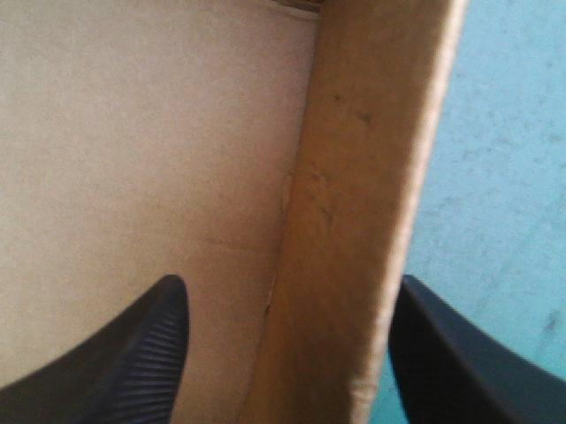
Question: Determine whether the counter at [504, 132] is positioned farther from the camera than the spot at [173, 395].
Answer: Yes

